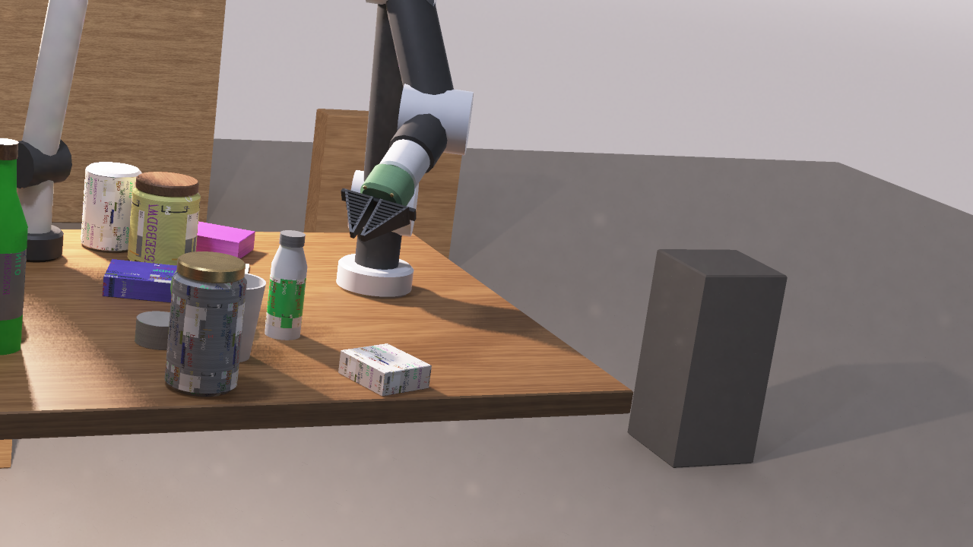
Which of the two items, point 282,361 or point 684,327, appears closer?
point 282,361

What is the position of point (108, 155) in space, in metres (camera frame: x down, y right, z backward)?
(-0.368, -1.179, -5.195)

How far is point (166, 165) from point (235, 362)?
11.845 ft

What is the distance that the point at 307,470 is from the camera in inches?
140.17

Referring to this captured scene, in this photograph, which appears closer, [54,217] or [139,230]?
[139,230]

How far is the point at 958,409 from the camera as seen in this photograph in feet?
14.98

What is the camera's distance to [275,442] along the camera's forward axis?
3.69 m

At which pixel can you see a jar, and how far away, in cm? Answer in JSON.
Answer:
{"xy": [205, 324], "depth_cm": 174.2}

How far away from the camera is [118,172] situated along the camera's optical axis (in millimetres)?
2222

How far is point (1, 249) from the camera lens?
177.8 cm

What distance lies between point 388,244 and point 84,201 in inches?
16.35

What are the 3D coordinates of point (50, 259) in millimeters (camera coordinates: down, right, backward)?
(-18, -567, -2167)

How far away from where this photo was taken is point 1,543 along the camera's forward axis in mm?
3047

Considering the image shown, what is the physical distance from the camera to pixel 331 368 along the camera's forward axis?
1911mm

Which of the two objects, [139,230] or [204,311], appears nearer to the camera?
[204,311]

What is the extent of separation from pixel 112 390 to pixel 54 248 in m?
0.47

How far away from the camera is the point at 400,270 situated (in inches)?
87.47

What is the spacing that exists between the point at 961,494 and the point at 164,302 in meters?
2.46
